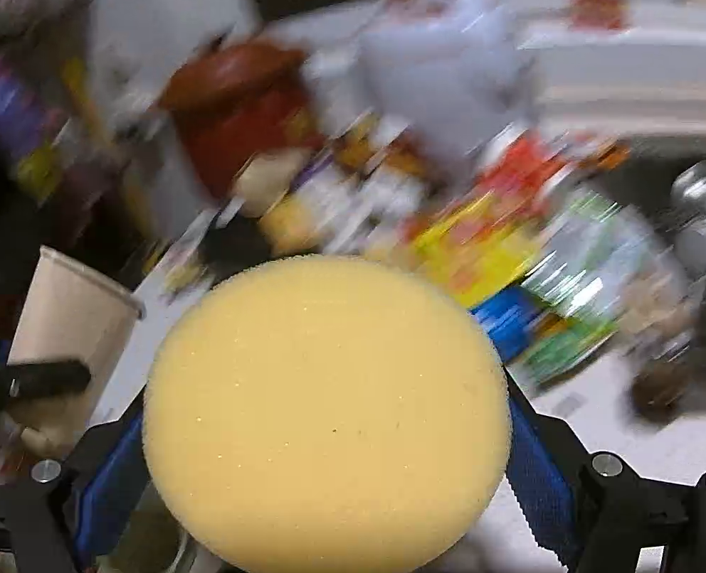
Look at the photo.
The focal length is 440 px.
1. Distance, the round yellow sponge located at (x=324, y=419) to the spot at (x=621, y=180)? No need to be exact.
About 512 mm
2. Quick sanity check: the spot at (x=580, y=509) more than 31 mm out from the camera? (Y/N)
Y
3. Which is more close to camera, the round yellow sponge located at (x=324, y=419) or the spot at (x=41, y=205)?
The round yellow sponge located at (x=324, y=419)
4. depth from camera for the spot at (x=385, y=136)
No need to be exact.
About 434 mm
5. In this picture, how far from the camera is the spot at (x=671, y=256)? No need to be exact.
About 393 mm
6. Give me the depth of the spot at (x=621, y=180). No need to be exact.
About 443 mm
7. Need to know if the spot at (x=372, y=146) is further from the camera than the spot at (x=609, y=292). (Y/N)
Y
